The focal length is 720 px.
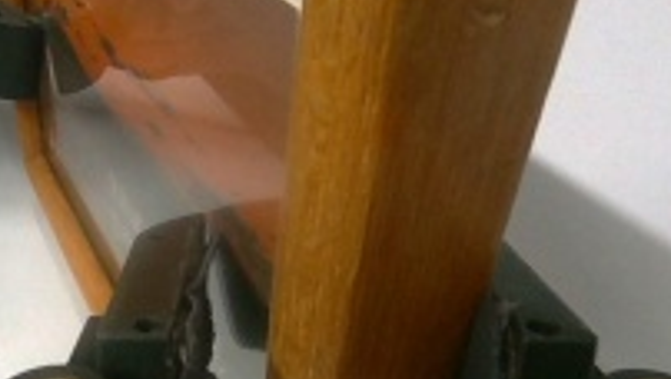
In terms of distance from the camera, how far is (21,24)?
0.554ft

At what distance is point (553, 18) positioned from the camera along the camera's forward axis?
6.1 centimetres

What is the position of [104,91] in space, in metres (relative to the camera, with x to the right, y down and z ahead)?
(-0.050, -0.021, 0.153)

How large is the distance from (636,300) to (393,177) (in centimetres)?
10.8

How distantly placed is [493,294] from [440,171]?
0.064 ft

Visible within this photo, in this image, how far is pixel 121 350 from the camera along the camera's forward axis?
68mm

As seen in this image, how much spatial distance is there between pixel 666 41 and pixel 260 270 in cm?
15.8

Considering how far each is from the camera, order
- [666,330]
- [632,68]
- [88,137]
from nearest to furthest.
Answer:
[666,330]
[88,137]
[632,68]

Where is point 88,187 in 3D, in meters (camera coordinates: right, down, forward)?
(-0.064, -0.001, 0.182)

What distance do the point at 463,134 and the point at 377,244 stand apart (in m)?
0.012

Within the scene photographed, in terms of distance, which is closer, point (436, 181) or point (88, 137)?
point (436, 181)

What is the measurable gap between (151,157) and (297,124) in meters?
0.067

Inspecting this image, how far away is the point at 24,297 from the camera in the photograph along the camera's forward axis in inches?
7.76

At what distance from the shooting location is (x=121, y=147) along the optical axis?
14.8cm

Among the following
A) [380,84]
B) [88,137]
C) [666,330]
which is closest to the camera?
[380,84]

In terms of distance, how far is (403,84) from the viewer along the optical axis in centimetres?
5.7

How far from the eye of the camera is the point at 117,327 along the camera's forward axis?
0.229 feet

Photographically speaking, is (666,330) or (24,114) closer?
(666,330)

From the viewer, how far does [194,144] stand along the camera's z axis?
97 mm

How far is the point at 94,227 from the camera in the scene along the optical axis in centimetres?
18.4

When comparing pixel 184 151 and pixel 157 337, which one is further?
pixel 184 151

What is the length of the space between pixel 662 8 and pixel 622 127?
0.158ft

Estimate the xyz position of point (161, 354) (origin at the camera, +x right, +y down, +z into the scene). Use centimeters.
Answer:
(-1.7, 1.6, 6.8)
